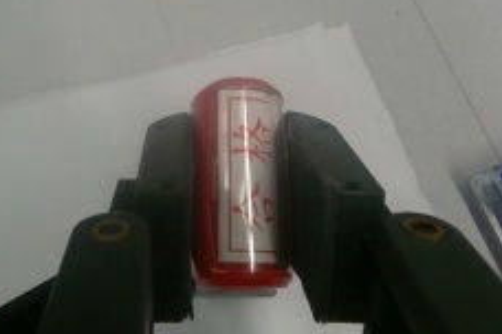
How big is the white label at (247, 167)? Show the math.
Actual span ≈ 3.4 cm
Edges: (246, 262), (249, 91)
Apparent span = √((249 - 246)² + (262 - 91)²) = 171 px
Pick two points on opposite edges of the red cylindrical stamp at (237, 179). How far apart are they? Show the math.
Actual span ≈ 4.2 cm
Edges: (232, 80), (243, 288)
Apparent span = √((243 - 232)² + (288 - 80)²) = 208 px
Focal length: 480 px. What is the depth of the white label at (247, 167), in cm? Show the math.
Depth = focal length · actual span / apparent span = 480 · 3.4 / 171 = 9.5 cm
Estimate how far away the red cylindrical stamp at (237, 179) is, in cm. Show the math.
Depth = focal length · actual span / apparent span = 480 · 4.2 / 208 = 9.7 cm
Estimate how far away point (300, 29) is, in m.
0.172
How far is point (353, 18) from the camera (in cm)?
17.4
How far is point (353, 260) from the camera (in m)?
0.076
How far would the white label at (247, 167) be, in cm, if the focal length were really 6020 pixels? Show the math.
Depth = focal length · actual span / apparent span = 6020 · 3.4 / 171 = 119.7 cm
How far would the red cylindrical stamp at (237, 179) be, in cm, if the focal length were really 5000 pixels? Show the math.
Depth = focal length · actual span / apparent span = 5000 · 4.2 / 208 = 101.0 cm
